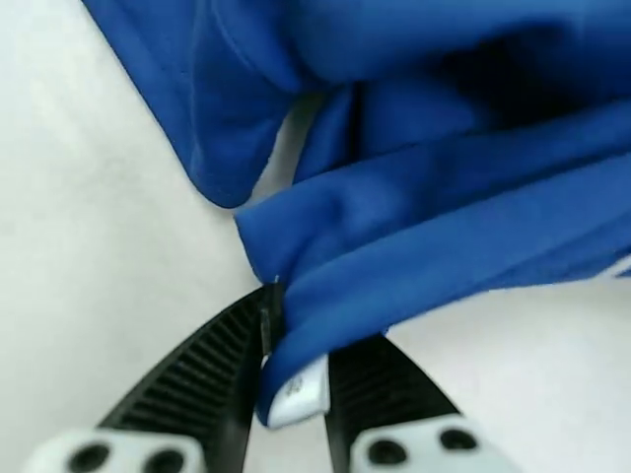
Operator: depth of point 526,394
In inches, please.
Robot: The depth is 6 inches.
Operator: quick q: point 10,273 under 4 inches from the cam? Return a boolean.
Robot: false
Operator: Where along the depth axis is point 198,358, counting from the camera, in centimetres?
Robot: About 10 centimetres from the camera.
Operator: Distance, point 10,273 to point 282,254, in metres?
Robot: Best guess: 0.15 metres.
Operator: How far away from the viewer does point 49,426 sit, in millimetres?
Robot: I'd say 206 millimetres.
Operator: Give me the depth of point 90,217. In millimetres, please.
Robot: I'd estimate 188 millimetres.
